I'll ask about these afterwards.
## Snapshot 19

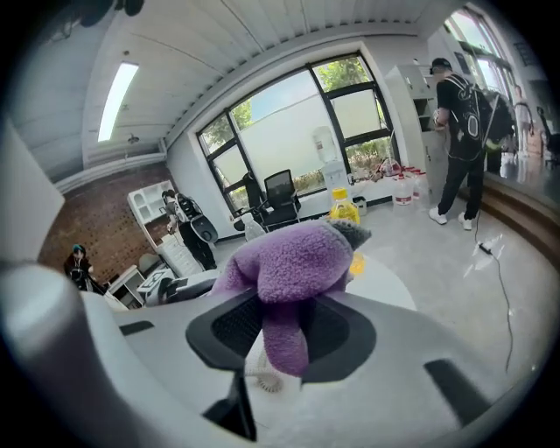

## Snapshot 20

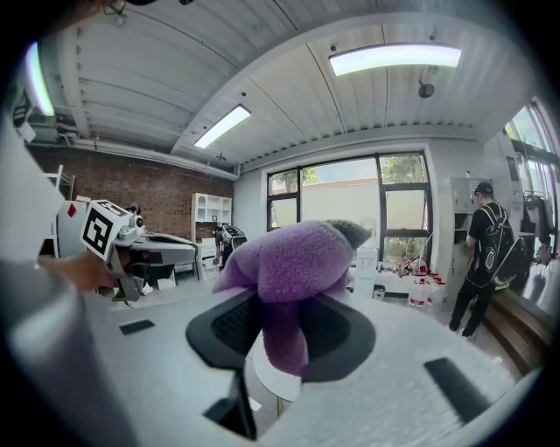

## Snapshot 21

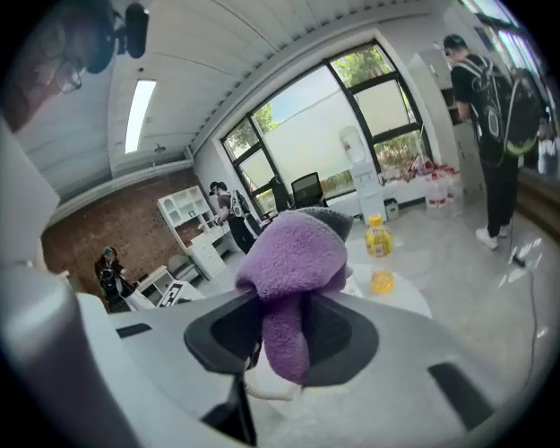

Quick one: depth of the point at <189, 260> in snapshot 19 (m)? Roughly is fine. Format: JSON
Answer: {"result_m": 2.4}
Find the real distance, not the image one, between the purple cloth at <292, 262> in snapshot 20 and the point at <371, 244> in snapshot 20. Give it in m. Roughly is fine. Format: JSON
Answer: {"result_m": 2.3}
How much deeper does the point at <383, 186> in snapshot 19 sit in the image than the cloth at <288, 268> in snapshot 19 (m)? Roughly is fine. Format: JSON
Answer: {"result_m": 1.7}
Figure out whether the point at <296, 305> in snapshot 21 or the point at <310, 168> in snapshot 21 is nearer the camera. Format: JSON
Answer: {"result": "point at <296, 305> in snapshot 21"}
